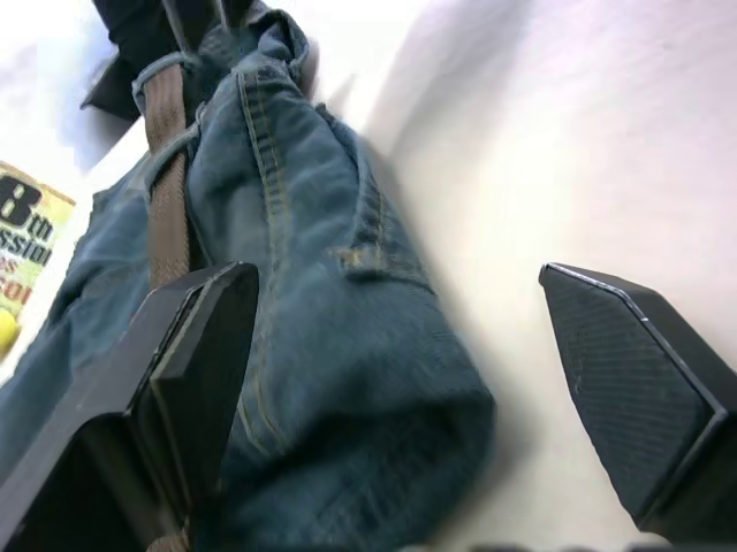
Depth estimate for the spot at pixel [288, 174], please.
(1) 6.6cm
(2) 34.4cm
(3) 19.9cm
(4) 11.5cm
3
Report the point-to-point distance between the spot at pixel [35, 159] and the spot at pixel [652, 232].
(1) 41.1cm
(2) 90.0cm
2
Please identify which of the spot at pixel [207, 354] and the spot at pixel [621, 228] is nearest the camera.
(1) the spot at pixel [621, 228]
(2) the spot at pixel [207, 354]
2
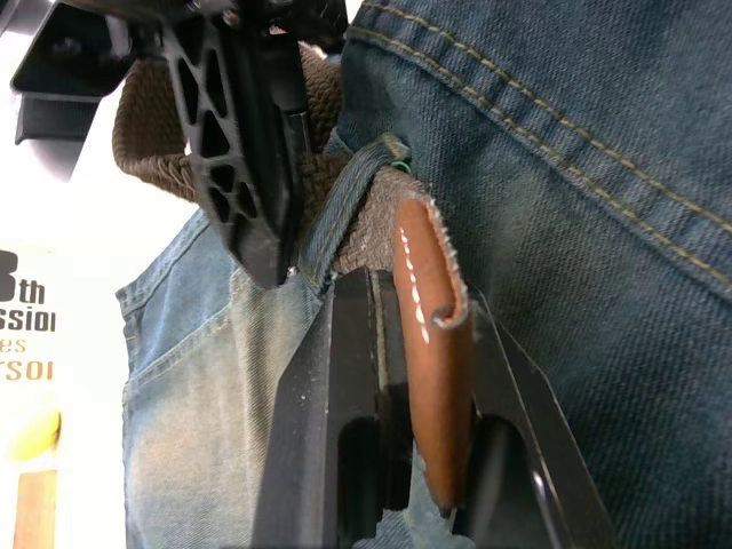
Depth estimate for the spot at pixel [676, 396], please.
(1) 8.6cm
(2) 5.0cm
1
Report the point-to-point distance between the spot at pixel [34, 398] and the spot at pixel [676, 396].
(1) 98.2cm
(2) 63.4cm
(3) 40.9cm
2
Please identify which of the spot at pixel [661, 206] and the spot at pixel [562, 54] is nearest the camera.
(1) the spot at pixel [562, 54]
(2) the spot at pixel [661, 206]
2
